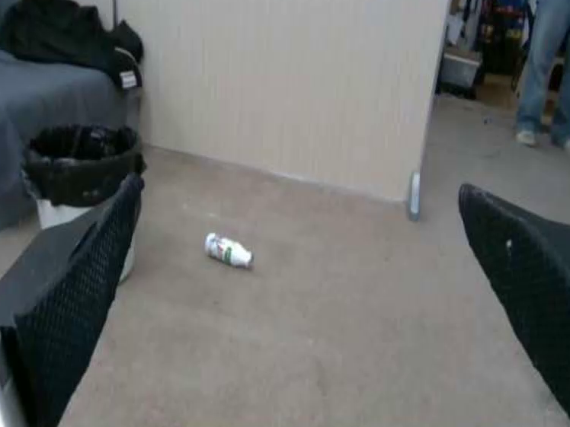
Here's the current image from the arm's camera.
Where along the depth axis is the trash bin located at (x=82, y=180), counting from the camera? Estimated at 0.768 meters.
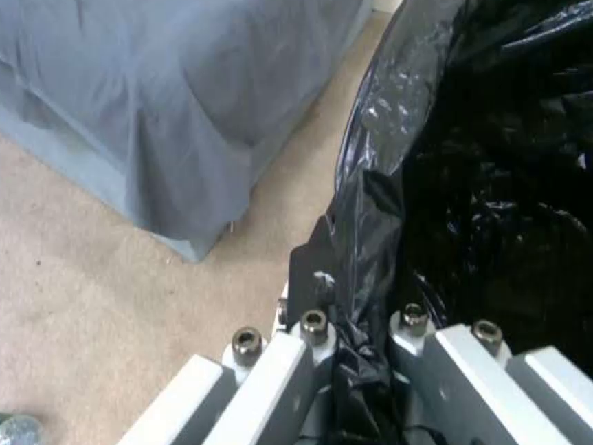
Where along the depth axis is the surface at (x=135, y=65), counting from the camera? Estimated at 0.372 meters.
